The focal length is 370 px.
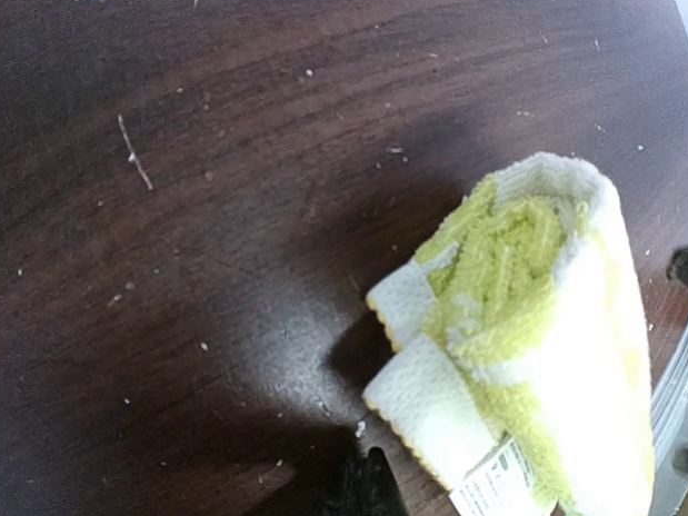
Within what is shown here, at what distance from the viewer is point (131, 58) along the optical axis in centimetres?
6.7

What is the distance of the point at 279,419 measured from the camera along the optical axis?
0.085 m

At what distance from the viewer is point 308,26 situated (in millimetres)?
84

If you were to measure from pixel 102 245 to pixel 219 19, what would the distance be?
0.191 ft

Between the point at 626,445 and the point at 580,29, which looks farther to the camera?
the point at 580,29

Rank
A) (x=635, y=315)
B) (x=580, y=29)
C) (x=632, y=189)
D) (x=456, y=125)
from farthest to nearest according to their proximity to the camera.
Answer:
(x=632, y=189), (x=580, y=29), (x=456, y=125), (x=635, y=315)

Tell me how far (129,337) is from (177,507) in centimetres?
4.6

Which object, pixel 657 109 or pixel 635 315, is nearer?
pixel 635 315

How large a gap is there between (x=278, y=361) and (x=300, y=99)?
0.063 m

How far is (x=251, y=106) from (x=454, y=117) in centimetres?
6.0

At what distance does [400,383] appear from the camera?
0.080 m

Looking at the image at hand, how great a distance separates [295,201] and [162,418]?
5.9 cm

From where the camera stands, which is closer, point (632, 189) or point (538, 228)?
point (538, 228)

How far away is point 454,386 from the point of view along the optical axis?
80 mm

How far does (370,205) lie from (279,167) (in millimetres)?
25

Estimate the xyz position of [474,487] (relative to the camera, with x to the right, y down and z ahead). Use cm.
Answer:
(3.7, 6.5, 8.8)

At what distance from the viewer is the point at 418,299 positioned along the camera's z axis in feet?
0.291

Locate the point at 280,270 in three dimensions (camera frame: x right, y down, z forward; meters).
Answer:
(-0.014, 0.003, 0.084)

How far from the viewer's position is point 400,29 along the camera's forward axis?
0.096 meters

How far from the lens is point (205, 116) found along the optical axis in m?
0.075

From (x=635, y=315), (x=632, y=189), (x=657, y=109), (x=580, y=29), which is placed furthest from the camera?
(x=657, y=109)

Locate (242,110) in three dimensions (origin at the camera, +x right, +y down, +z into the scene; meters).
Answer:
(-0.023, -0.033, 0.079)

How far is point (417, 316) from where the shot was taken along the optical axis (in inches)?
3.46
